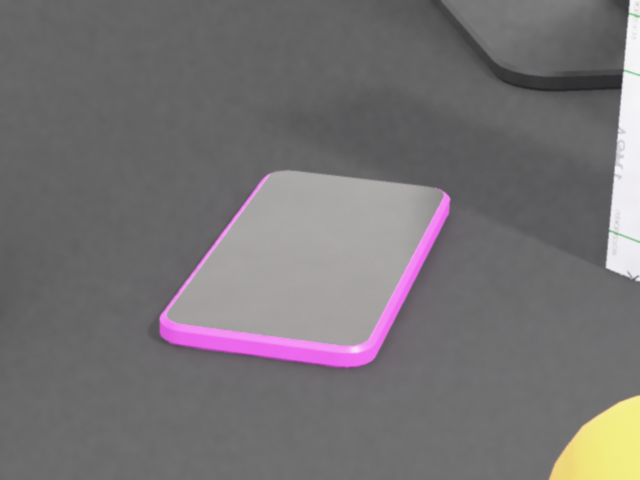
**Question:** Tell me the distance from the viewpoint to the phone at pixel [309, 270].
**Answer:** It's 80.8 centimeters away.

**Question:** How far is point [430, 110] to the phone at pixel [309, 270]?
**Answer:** ~21.2 centimeters

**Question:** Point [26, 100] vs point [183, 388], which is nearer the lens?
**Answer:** Point [183, 388] sits closer.

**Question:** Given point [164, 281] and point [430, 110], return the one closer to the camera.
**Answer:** Point [164, 281], it seems.

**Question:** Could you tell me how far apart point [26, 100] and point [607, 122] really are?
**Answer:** My estimate is 26.4 centimeters.

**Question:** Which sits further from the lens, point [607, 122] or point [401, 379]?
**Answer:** Point [607, 122] is further.

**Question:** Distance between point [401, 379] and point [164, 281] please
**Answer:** I get 11.4 centimeters.

